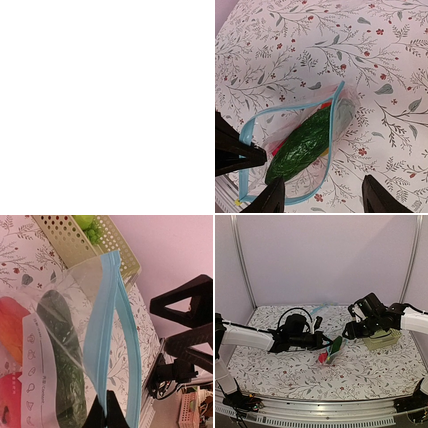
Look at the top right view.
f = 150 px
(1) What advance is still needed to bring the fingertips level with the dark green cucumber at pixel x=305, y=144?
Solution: 70 millimeters.
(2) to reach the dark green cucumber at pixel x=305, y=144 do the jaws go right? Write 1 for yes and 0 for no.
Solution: 0
